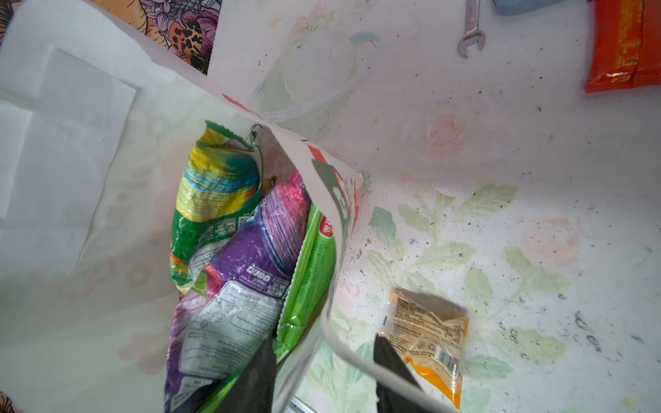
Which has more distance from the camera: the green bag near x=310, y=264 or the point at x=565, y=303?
The point at x=565, y=303

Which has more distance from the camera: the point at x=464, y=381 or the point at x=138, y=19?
The point at x=138, y=19

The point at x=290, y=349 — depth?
13.3 centimetres

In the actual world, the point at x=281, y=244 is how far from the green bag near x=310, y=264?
2.0 centimetres

